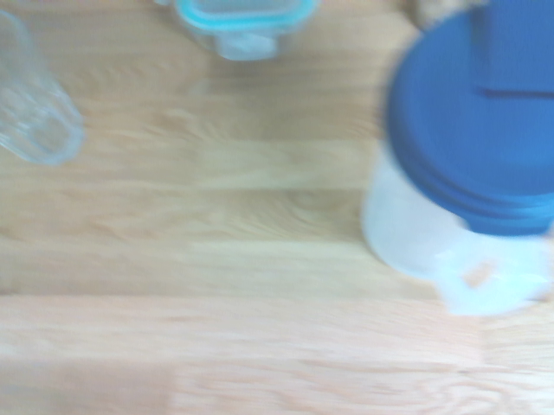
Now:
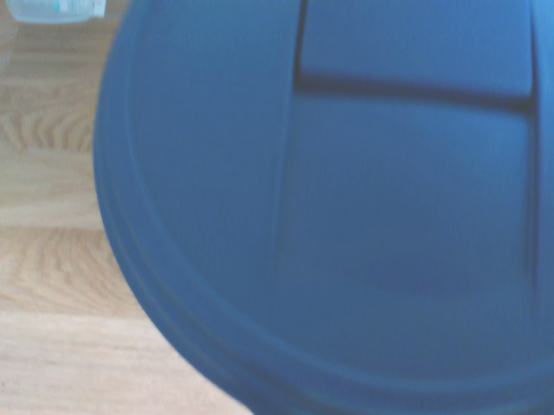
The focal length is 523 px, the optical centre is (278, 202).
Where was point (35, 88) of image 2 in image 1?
[225, 101]
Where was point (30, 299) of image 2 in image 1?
[240, 232]
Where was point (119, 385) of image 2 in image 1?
[300, 282]
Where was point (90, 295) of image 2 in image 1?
[276, 230]
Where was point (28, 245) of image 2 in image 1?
[234, 200]
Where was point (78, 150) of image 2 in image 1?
[258, 140]
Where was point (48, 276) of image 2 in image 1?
[249, 218]
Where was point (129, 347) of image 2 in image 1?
[304, 260]
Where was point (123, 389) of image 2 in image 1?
[303, 285]
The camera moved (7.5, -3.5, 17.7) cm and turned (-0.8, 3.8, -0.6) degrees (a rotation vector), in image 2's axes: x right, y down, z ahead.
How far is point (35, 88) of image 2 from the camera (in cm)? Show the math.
Match in image 1: (225, 101)
Lens distortion: small
With the camera's turn undone = (225, 101) rotated by (0.8, -3.8, 0.6) degrees = (191, 92)
Disparity in x = 191 − 35 = 156 px
Pixels from centre = 191 − 278 = -87 px
Depth = (focal length × move right − pixels from centre × move ahead) / disparity = (523 × 7.5 − (-87) × 17.7) / 156 = (3922.5 − (-1539.9)) / 156 = 5462.4 / 156 = 35.0 cm
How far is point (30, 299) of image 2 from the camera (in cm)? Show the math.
Match in image 1: (240, 232)
Lens distortion: small
With the camera's turn undone = (240, 232) rotated by (0.8, -3.8, 0.6) degrees = (205, 224)
Disparity in x = 205 − 30 = 175 px
Pixels from centre = 205 − 278 = -73 px
Depth = (focal length × move right − pixels from centre × move ahead) / disparity = (523 × 7.5 − (-73) × 17.7) / 175 = (3922.5 − (-1292.1)) / 175 = 5214.6 / 175 = 29.8 cm
